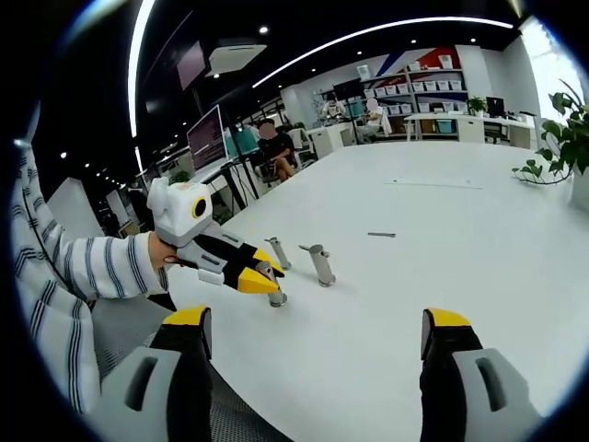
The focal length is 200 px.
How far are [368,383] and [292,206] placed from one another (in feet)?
1.61

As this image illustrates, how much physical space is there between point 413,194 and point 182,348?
0.50m

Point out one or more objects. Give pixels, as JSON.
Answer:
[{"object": "pin", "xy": [276, 295]}]

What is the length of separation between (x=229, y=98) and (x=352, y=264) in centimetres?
206.0

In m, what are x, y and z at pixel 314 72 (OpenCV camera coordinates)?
(0.209, -4.587, 4.519)

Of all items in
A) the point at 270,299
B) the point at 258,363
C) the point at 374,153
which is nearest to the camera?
the point at 258,363

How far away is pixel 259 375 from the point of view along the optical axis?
176 mm

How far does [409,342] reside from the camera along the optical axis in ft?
0.53

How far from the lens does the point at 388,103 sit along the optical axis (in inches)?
163.01

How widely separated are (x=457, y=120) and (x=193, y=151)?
2.97 m

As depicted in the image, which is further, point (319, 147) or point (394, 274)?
point (319, 147)

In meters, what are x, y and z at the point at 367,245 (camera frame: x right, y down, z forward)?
(0.104, 0.035, 0.324)

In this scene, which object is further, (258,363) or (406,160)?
(406,160)

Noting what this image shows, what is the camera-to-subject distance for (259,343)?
217 millimetres

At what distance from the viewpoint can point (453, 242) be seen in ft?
0.83

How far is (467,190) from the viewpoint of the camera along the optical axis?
14.07 inches

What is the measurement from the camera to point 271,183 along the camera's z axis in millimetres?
2294

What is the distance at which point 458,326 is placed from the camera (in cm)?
8.1
